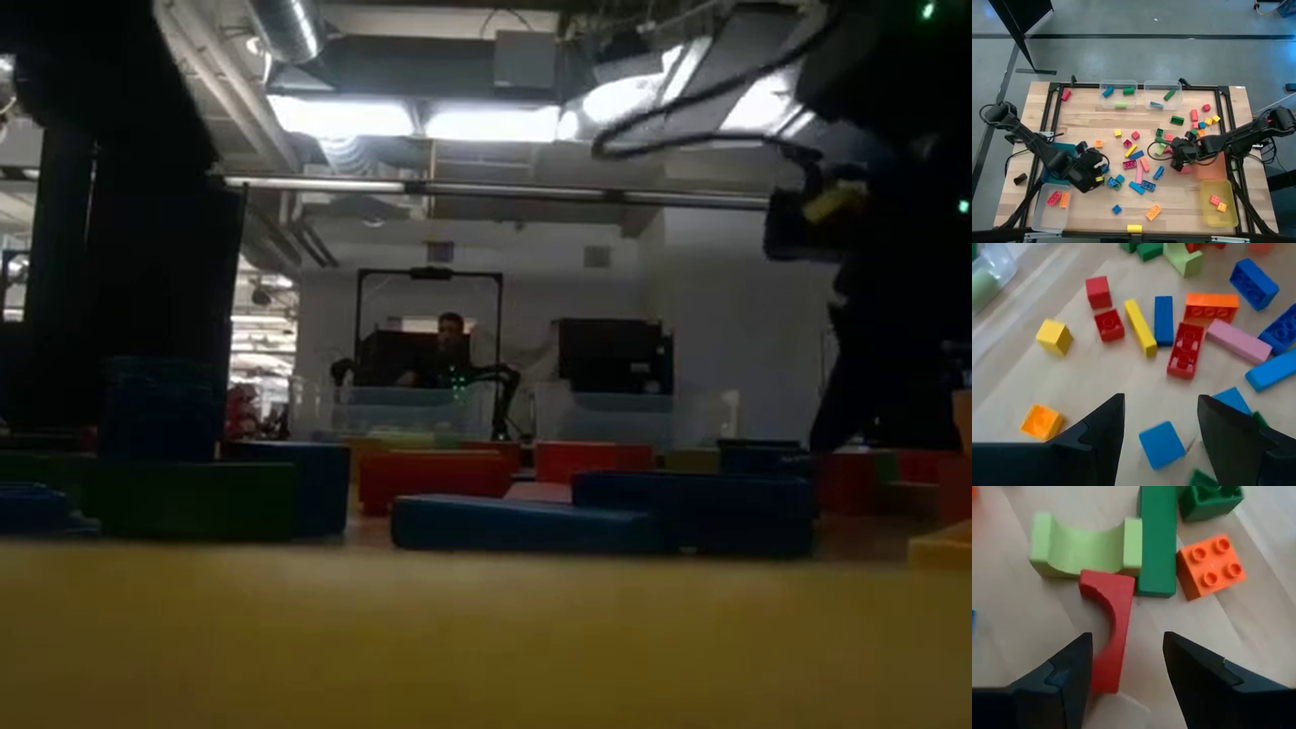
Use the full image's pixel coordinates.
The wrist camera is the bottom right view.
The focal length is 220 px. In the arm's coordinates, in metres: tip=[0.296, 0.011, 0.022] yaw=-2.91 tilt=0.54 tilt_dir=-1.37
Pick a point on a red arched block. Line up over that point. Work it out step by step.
Red arched block: pixel (1111, 637)
Going straight down, the gripper lands at: (1129, 645)
Gap right in the picture ≈ -0.009 m
Gap up in the picture ≈ 0.004 m
Picture right, in the arm's axes = (cos(yaw), sin(yaw)) = (cos(-2.91), sin(-2.91)) = (-0.973, -0.230)
Picture up, in the arm's axes = (-sin(yaw), cos(yaw)) = (0.230, -0.973)
Move = gap right × picture right + gap up × picture up = -0.009 × (-0.973, -0.230) + 0.004 × (0.230, -0.973) = (0.010, -0.002) m
Target = tip + move = (0.296, 0.011) + (0.010, -0.002) = (0.306, 0.009) m
Distance to move = √(0.010² + (-0.002)²) = 0.010 m
Lined up before the move (within 0.02 m)? 0.010 < 0.02, so yes
